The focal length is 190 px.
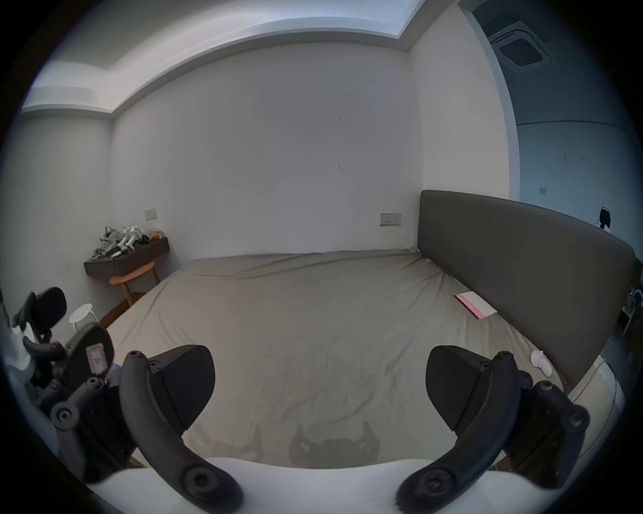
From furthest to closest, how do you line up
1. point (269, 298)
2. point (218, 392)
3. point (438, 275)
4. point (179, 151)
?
point (179, 151) → point (438, 275) → point (269, 298) → point (218, 392)

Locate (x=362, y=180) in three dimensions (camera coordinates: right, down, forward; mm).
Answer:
(304, -573, 1318)

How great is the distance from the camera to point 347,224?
143.4cm

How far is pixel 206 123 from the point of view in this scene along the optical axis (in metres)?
1.094

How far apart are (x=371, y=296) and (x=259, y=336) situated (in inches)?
21.17

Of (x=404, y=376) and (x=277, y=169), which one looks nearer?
(x=404, y=376)

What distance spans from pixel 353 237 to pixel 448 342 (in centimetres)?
105.9

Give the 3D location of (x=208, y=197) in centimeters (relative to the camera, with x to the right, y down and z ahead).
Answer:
(-91.8, -48.5, 131.3)

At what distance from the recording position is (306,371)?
50.7 cm

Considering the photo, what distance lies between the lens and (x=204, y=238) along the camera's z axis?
1429mm

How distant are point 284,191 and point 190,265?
991mm

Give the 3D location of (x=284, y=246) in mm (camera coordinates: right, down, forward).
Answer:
(-295, -84, 1480)

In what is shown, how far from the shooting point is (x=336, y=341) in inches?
24.49

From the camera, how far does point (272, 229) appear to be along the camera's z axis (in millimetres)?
1429

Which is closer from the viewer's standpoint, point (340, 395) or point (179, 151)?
point (340, 395)

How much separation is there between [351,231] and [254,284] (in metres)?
0.825

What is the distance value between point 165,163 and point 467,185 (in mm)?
2301

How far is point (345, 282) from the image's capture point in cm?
102.5

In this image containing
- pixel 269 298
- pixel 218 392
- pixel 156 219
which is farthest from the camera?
pixel 156 219

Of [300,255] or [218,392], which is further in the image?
[300,255]

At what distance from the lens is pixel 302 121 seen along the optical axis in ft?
3.780

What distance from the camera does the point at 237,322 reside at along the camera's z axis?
0.727 meters

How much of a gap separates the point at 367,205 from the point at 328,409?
4.310ft
